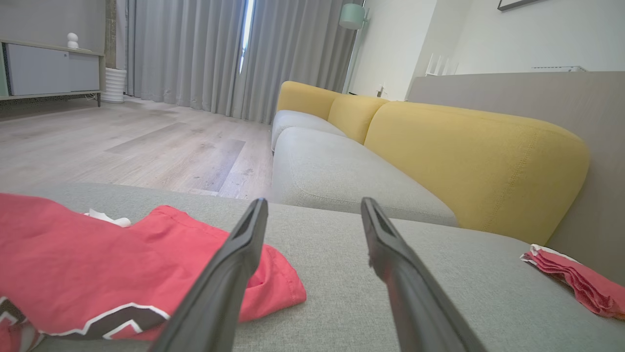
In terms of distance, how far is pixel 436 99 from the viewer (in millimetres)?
1522

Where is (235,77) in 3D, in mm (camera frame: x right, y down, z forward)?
(-1080, -1513, 3273)

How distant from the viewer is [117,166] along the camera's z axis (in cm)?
122.0

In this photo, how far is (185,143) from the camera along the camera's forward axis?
184.9 centimetres

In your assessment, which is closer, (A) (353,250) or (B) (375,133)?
(A) (353,250)

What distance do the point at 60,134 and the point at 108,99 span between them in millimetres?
1340

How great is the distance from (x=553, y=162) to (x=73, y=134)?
93.59 inches

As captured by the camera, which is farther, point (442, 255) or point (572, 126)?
point (572, 126)

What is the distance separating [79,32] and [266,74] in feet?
6.527

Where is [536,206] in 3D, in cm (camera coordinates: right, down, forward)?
(67.3, 5.6, 69.6)

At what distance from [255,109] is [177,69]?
1117 mm

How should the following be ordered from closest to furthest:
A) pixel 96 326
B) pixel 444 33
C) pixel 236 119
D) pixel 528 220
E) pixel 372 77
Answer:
pixel 96 326 → pixel 528 220 → pixel 444 33 → pixel 372 77 → pixel 236 119

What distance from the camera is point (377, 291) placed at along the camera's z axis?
0.895ft

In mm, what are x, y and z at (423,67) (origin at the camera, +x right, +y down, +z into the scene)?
(834, -910, 1783)

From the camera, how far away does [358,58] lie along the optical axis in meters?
3.093

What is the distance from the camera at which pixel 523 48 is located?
130.1 cm

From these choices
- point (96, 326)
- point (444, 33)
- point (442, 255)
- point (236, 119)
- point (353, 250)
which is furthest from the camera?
point (236, 119)

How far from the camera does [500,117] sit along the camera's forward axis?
2.592 feet

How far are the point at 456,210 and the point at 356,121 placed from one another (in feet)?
4.025

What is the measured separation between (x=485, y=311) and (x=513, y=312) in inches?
1.89

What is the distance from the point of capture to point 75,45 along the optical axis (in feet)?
6.639

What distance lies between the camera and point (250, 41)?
3.139m

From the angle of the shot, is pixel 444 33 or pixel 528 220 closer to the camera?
pixel 528 220
